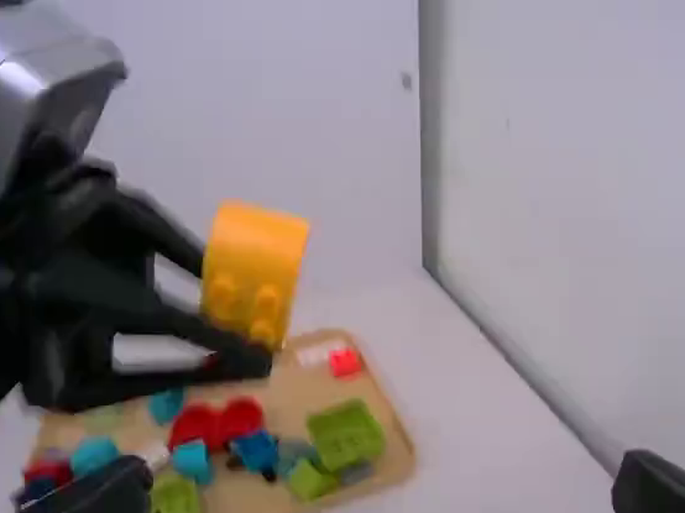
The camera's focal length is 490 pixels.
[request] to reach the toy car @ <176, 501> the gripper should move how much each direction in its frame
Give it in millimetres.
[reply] Left 190 mm; down 283 mm; forward 246 mm.
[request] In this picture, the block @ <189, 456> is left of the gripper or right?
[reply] Left.
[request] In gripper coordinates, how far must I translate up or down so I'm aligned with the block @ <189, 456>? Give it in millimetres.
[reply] Down 270 mm.
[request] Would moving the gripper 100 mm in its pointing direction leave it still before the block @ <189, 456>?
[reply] Yes.
